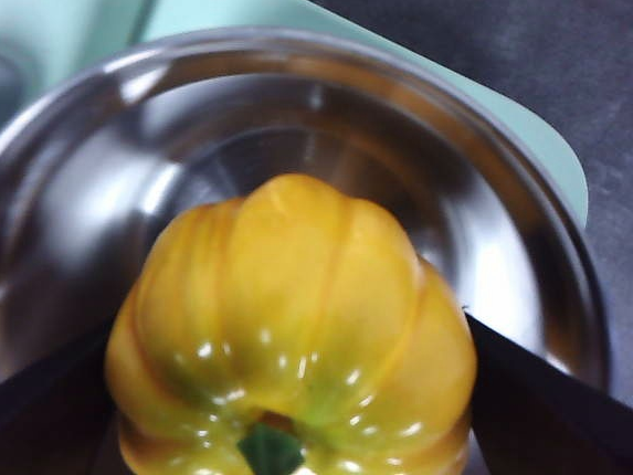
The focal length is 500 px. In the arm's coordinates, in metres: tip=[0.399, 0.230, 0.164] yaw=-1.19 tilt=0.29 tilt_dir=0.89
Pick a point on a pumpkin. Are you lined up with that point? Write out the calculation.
Pumpkin: at (291, 326)
Going straight down, the gripper lands at: (292, 327)
Offset right in the picture ≈ 0.005 m
Offset up in the picture ≈ 0.017 m
Picture right, in the arm's axes = (cos(yaw), sin(yaw)) = (cos(-1.19), sin(-1.19)) = (0.372, -0.928)
Picture up, in the arm's axes = (-sin(yaw), cos(yaw)) = (0.928, 0.372)
Move = offset right · picture right + offset up · picture up = 0.005 · (0.372, -0.928) + 0.017 · (0.928, 0.372) = (0.018, 0.002) m
New position = tip + move = (0.399, 0.230) + (0.018, 0.002) = (0.417, 0.232) m
Length of the move = √(0.018² + 0.002²) = 0.018 m
Lined up (within 0.02 m)? 0.018 < 0.02, so yes
